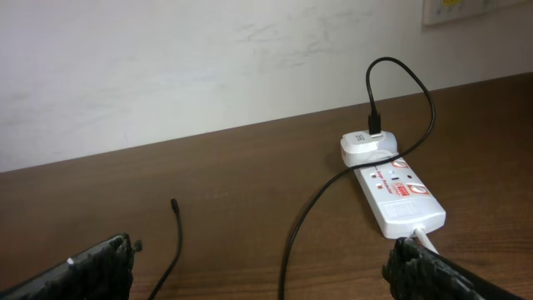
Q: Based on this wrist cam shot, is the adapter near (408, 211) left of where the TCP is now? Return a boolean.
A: false
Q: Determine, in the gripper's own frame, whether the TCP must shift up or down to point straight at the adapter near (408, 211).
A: down
